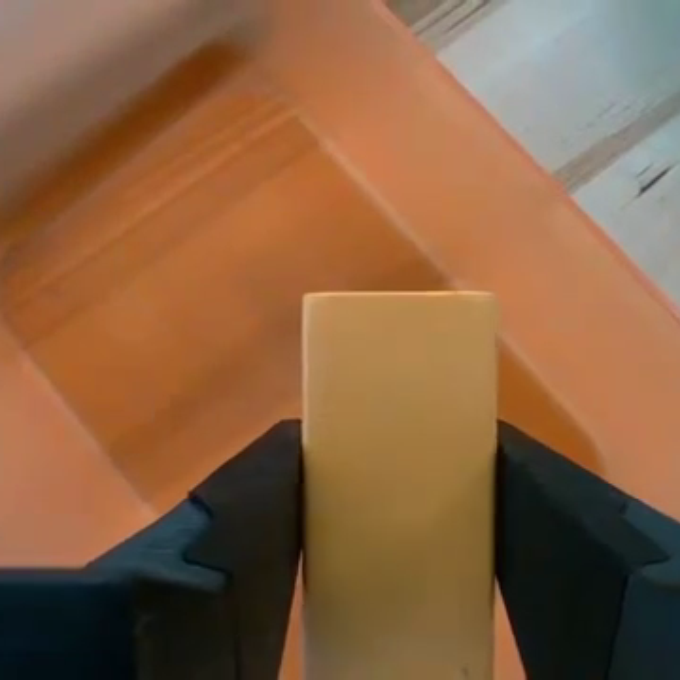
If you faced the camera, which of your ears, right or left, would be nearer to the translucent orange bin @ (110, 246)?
Right.

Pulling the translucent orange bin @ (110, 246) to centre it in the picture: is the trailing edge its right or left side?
Left.

